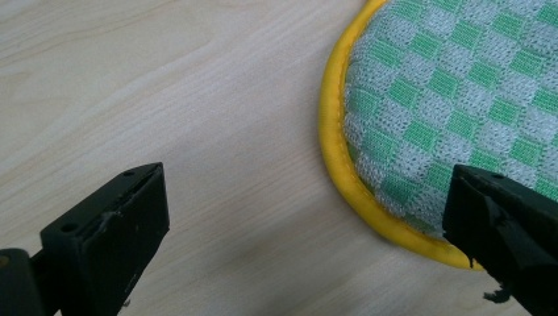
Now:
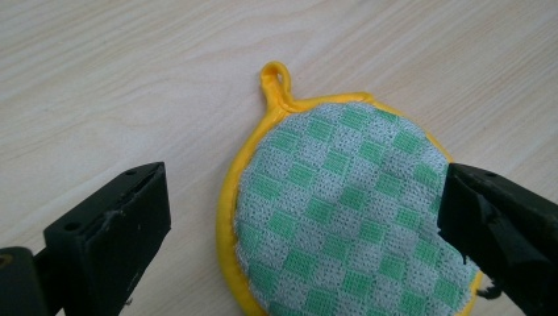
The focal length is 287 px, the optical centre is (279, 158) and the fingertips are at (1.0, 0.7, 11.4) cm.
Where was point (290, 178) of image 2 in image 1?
[412, 47]
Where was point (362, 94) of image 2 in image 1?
out of view
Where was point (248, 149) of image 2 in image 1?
[358, 24]
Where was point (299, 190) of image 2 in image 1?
[422, 60]
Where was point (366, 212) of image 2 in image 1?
[498, 91]
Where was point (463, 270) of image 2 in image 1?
out of view
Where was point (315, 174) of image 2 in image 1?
[440, 45]
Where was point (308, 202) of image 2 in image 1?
[432, 73]
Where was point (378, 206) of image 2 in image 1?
[512, 85]
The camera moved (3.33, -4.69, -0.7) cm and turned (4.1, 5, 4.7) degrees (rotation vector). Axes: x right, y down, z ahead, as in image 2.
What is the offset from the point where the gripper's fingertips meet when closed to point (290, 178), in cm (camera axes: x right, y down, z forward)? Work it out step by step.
Match in image 1: (412, 47)
Lens distortion: small
Without the rotation = (412, 47) rotated by (-4.1, -5, -4.7) degrees = (372, 64)
Shift in y = 64 - 178 = -114 px
Pixels from centre = 64 - 158 = -94 px
Depth = (focal length · move down - pixels from centre · move ahead) / shift = (287 · (-4.69) - (-94) · (-0.7)) / (-114) = (-1346.03 - 65.8) / (-114) = -1411.83 / (-114) = 12.4 cm
Right of the camera = (x - centre x) · depth / focal length = (290 - 279) · 12.4 / 287 = 0.5 cm
Down from the camera = (y - centre y) · depth / focal length = (178 - 158) · 12.4 / 287 = 0.9 cm
Offset = (right, down, depth) - fingertips = (0.5, 0.9, 12.4) - (1.0, 0.7, 11.4) = (-0.5, 0.2, 1.0) cm
Is that point where the fingertips would close? maybe
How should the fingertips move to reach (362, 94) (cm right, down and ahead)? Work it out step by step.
Match in image 1: out of view, so can't triangulate
Depth ≈ 15.4 cm
Right of the camera = (x - centre x) · depth / focal length = (362 - 279) · 15.4 / 287 = 4.5 cm
Down from the camera = (y - centre y) · depth / focal length = (94 - 158) · 15.4 / 287 = -3.4 cm
Offset = (right, down, depth) - fingertips = (4.5, -3.4, 15.4) - (1.0, 0.7, 11.4) = (3.5, -4.1, 4.0) cm
Is that point where the fingertips would close? no
